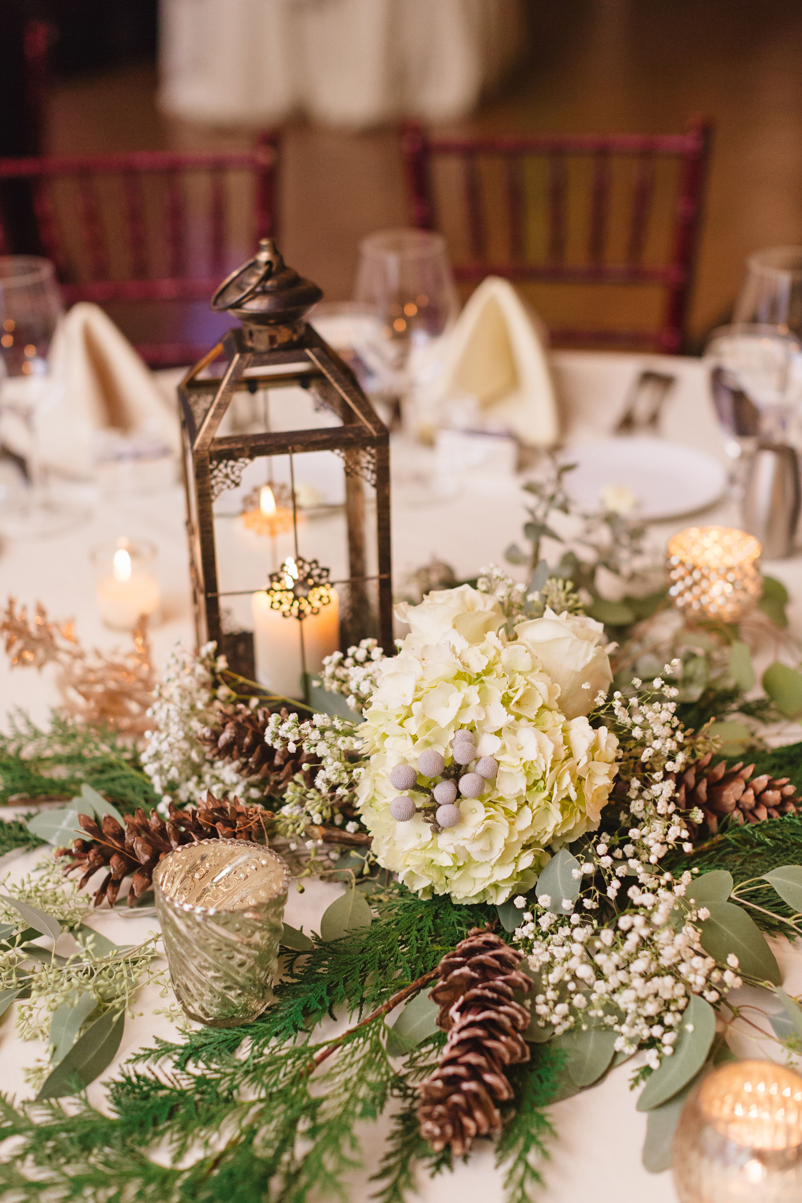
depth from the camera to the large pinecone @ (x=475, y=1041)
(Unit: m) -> 0.750 m
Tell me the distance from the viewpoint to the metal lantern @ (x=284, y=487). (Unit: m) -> 0.926 m
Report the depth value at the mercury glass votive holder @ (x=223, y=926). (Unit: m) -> 0.755 m
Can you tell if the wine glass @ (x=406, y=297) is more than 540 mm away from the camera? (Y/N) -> Y
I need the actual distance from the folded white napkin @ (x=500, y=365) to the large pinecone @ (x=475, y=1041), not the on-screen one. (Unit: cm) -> 78.3 cm
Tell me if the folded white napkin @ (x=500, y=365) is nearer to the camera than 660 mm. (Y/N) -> N
